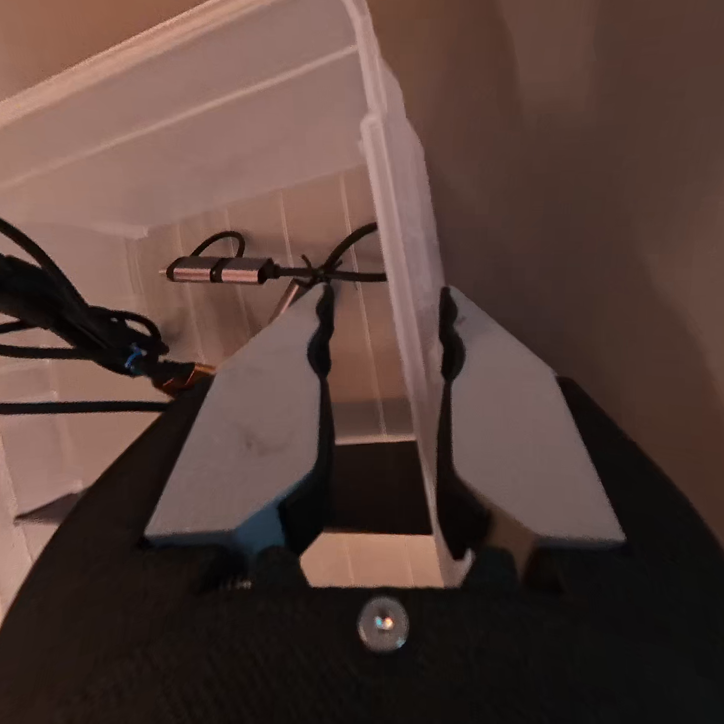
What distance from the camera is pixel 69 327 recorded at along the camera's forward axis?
0.561 feet

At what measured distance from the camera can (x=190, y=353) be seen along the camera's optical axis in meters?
0.248

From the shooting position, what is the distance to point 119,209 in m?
0.218

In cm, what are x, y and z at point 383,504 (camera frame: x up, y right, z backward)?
(-5.3, 0.9, -16.6)

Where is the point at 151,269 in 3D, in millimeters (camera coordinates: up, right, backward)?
(56, -121, -249)

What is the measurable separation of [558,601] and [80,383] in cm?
29.3

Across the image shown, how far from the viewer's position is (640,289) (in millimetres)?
158

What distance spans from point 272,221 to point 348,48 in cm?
10.6

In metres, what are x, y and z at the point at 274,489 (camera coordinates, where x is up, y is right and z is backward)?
(-0.020, -0.014, -0.072)

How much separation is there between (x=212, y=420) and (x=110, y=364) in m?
0.126

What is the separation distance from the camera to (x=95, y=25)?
23.2cm

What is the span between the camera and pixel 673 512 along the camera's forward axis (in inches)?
2.57

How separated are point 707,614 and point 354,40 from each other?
0.145 meters

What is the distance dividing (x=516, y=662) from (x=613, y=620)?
0.051 ft

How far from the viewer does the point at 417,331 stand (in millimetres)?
106

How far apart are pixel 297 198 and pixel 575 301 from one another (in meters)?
0.137

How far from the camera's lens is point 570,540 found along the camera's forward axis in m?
0.063

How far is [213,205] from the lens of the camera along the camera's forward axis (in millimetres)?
219
